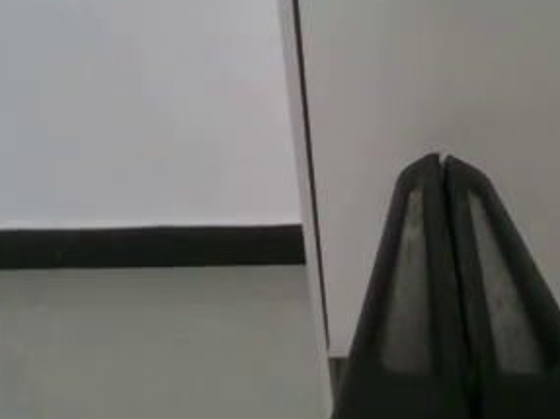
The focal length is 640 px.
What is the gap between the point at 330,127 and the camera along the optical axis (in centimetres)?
47.9

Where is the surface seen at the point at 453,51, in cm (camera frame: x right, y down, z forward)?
(12.1, -11.1, 43.4)

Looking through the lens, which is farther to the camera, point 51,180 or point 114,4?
point 51,180

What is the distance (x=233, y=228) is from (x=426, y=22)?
0.551 metres

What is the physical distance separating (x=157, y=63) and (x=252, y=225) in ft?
0.851

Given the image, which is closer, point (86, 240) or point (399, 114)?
point (399, 114)

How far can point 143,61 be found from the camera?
2.595 ft

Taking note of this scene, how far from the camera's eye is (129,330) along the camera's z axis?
916mm

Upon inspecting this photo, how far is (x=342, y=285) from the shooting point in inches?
23.02

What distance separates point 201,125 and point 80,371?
1.164 ft

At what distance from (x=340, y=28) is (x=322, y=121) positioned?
74mm

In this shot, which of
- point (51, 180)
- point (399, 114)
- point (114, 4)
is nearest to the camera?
point (399, 114)

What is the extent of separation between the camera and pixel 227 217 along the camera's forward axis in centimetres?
92.3

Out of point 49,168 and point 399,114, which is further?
point 49,168

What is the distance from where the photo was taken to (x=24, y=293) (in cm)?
98.8

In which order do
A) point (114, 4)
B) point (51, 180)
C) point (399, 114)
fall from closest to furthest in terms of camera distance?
point (399, 114) < point (114, 4) < point (51, 180)

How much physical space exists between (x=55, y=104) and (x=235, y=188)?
240 mm

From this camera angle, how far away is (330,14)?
424 mm

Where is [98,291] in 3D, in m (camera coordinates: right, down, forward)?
(-0.252, 0.116, 0.970)

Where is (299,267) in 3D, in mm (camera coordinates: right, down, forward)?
(30, 85, 942)

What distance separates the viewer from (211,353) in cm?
86.9

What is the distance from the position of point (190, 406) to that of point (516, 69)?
58.4cm

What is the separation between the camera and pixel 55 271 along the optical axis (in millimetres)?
1004
